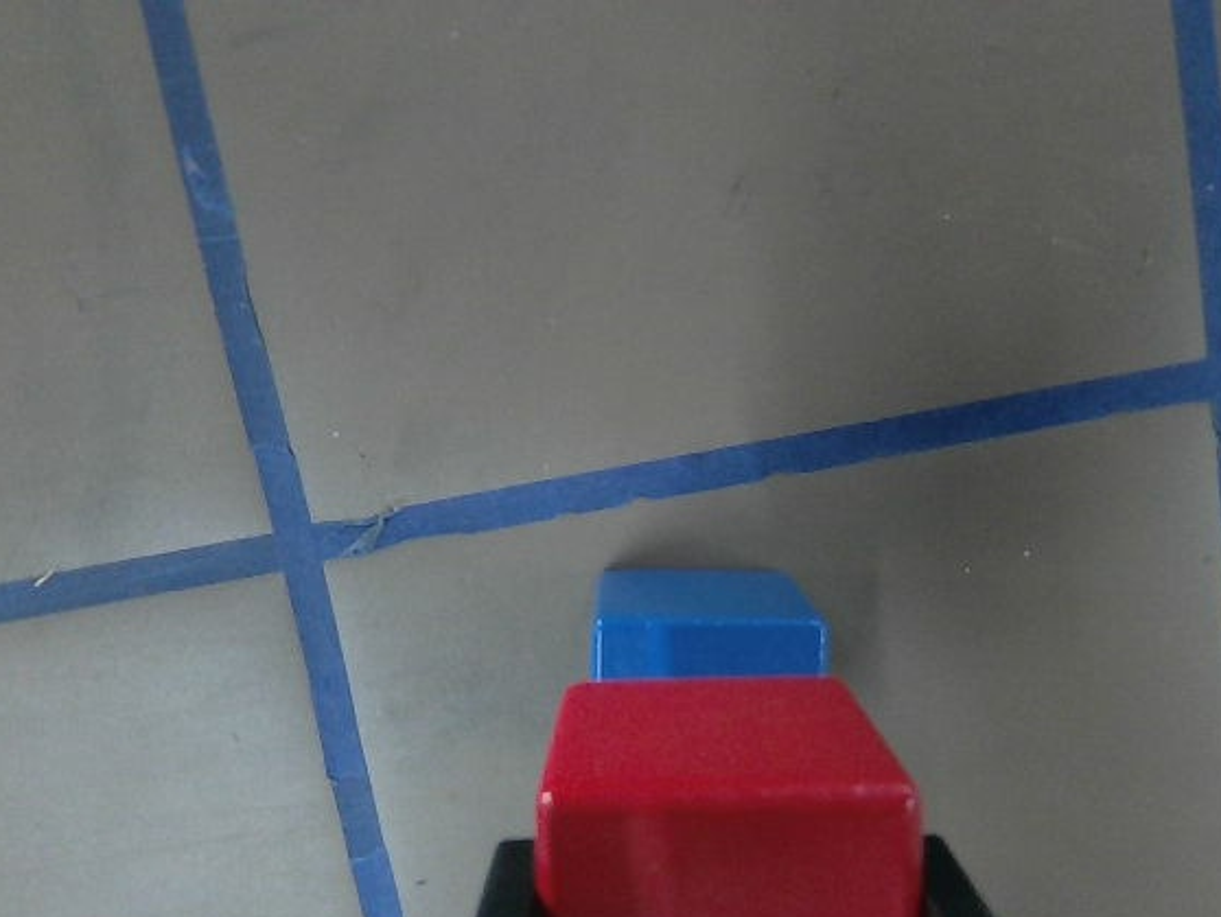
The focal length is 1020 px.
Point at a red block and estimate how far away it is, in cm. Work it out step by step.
Pixel: (729, 821)
Edges: (537, 864), (920, 864)
Apparent size = 920 − 537 = 383 px
Real size ≈ 5.0 cm
Depth = focal length × real size / apparent size = 1020 × 5.0 / 383 = 13.3 cm
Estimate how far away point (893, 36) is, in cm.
24.0
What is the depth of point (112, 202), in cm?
24.3
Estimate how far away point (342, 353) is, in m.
0.25
